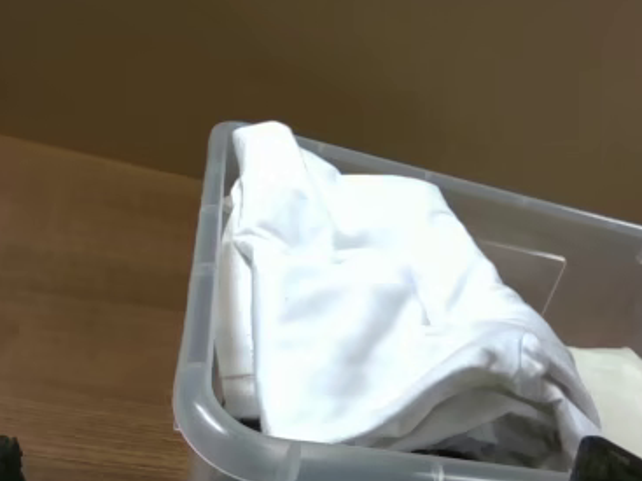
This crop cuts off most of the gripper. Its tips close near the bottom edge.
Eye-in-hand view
Q1. How far do I need to slide sideways to line up with the white cloth at x=387, y=350 (centimeters)?
A1. Right: 3.4 centimeters.

Q2. how far do the fingers have to go forward to get to the white cloth at x=387, y=350
(Unit: centimeters)
A2. 11.5 centimeters.

